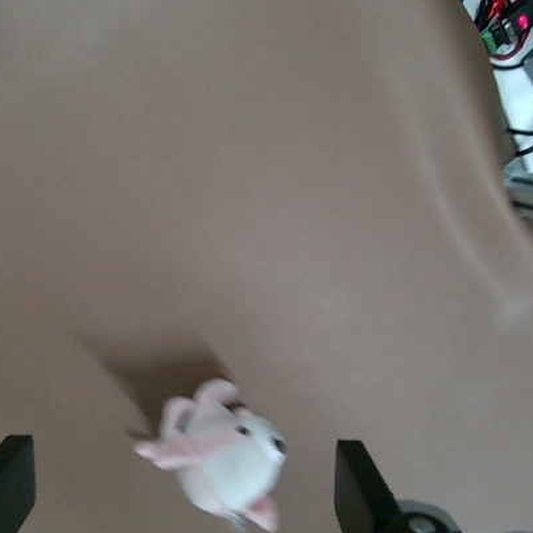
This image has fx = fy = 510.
how far is the toy in front of gripper along the direction its pointing
(Unit: cm) Around 35.5 centimetres.
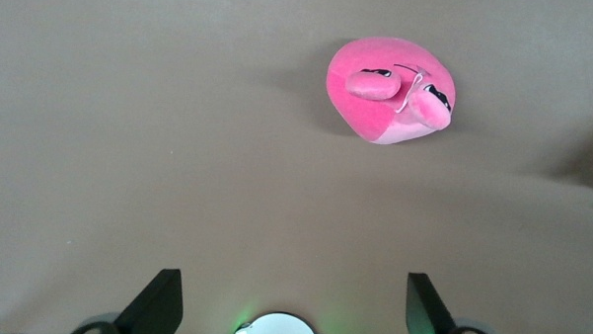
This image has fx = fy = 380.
how far is the pink toy at 389,87 in front of gripper along the direction its pointing
(Unit: cm) Around 27.3 centimetres.
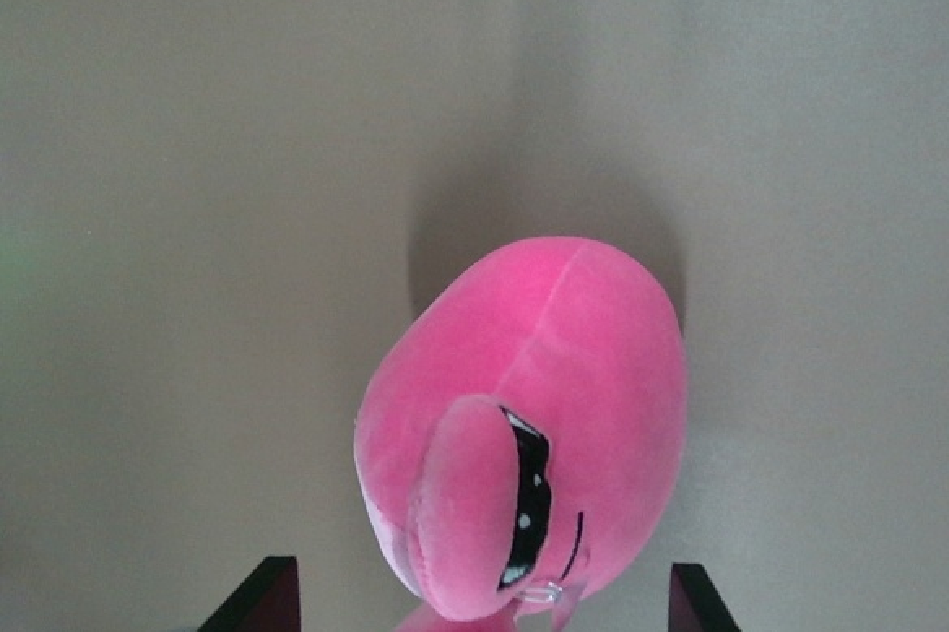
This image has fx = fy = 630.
how far is the pink toy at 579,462 in front of gripper along the direction its pointing
(Unit: cm) Around 6.3 centimetres.
